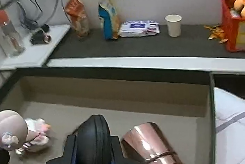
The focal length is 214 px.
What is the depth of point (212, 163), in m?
0.14
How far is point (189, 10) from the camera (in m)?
0.92
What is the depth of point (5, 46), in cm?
109.9
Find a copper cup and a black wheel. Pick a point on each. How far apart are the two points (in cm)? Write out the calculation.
Copper cup: at (152, 153), depth ~ 16.9 cm
Black wheel: at (94, 157), depth ~ 9.8 cm
Gap across the image ~ 5.4 cm
Depth gap = 16.9 - 9.8 = 7.1 cm
Total distance = sqrt(gap across the image**2 + depth gap**2) = sqrt(5.4**2 + 7.1**2) = 8.9 cm
